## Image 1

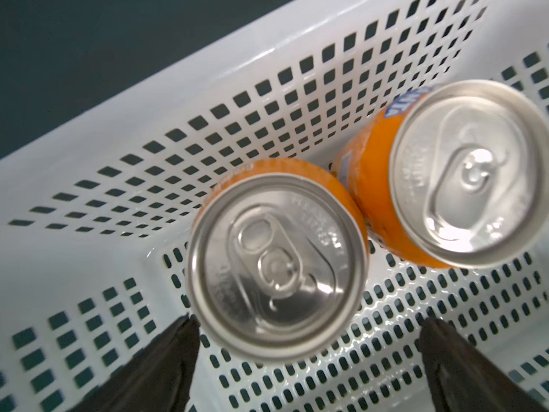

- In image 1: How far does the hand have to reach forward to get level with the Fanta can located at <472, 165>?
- 5 mm
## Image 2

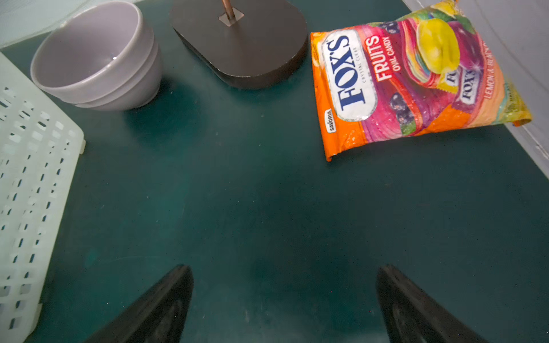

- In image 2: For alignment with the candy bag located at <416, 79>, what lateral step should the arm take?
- 114 mm right
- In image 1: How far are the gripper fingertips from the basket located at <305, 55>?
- 100 mm
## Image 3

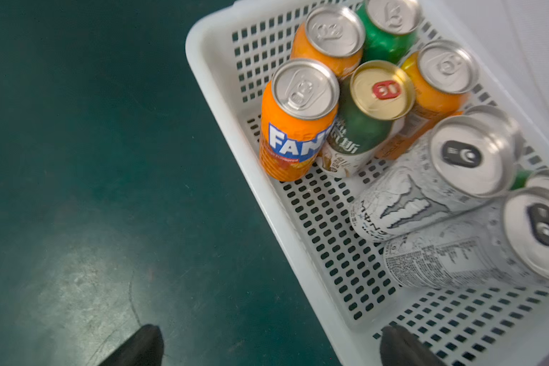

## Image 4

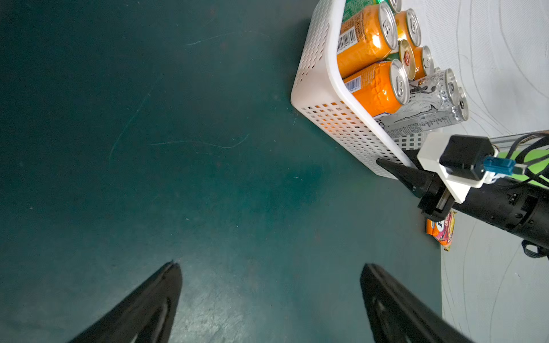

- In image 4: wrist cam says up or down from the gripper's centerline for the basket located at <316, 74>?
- up
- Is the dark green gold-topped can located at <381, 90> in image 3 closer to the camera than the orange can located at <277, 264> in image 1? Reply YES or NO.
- NO
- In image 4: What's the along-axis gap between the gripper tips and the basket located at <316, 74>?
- 179 mm
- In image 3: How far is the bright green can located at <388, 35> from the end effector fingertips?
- 275 mm
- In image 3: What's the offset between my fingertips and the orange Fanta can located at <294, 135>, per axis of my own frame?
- 23 mm right, 46 mm up, 143 mm forward
